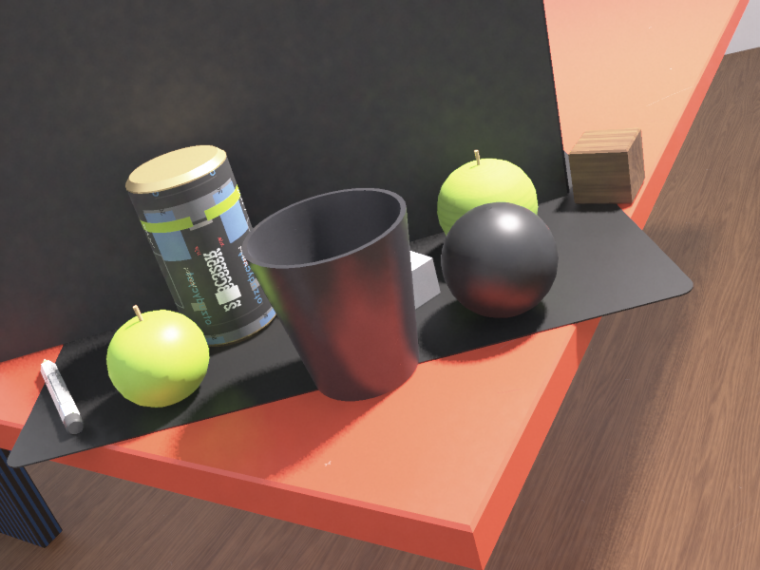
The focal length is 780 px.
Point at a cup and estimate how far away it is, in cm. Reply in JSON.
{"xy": [344, 294], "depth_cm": 39.5}
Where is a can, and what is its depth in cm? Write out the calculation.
Location: (201, 241)
Endpoints: (168, 153), (243, 340)
Span in the image = √((243 - 168)² + (340 - 153)²) = 201 px
Real span ≈ 13.2 cm
Depth = focal length · real span / span in the image = 780 · 13.2 / 201 = 51.2 cm
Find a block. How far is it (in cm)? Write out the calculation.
Location: (607, 166)
Endpoints: (604, 129), (608, 203)
Span in the image = √((608 - 604)² + (203 - 129)²) = 74 px
Real span ≈ 5.6 cm
Depth = focal length · real span / span in the image = 780 · 5.6 / 74 = 59.0 cm
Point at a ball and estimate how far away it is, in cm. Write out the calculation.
Location: (500, 259)
Endpoints: (442, 260), (558, 260)
Span in the image = 558 - 442 = 116 px
Real span ≈ 6.6 cm
Depth = focal length · real span / span in the image = 780 · 6.6 / 116 = 44.4 cm
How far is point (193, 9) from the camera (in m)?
0.502
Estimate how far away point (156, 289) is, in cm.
58.3
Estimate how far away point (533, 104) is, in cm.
56.6
